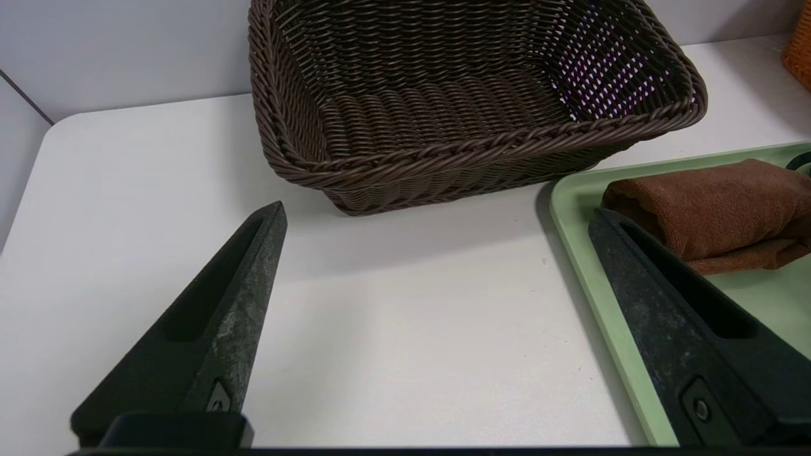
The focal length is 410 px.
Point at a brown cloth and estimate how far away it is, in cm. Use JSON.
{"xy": [725, 213], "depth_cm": 26.6}
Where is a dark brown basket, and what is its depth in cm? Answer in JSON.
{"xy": [434, 100], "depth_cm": 38.8}
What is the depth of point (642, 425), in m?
0.254
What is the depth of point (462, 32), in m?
0.371
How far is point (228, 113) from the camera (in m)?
0.392
